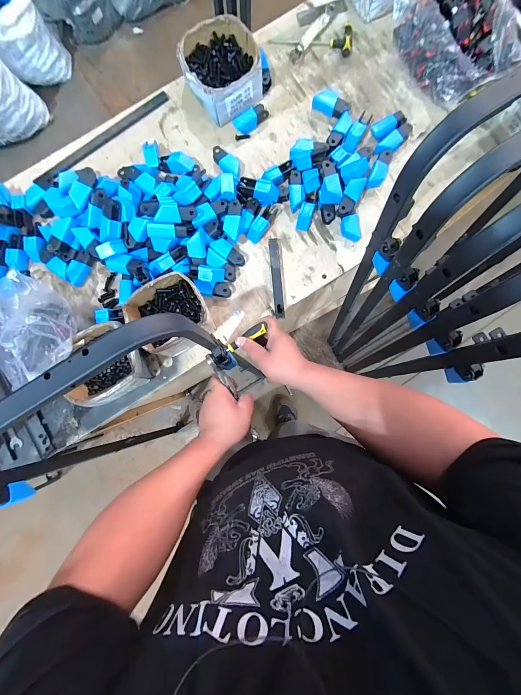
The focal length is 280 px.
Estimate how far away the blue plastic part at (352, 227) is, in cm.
63.1
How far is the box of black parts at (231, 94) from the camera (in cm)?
66.4
